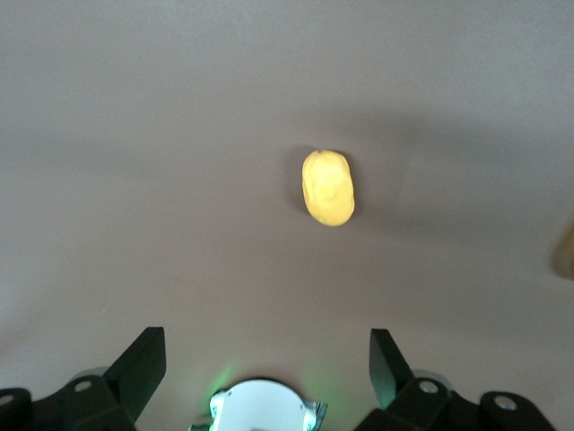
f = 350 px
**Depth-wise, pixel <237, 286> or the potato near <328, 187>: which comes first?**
potato near <328, 187>

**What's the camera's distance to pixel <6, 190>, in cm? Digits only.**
45.6

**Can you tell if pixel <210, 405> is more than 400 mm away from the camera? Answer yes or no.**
Yes.

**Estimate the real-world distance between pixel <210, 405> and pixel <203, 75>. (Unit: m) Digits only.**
0.516

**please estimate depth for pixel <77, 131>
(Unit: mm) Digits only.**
412

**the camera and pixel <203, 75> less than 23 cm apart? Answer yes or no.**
No.

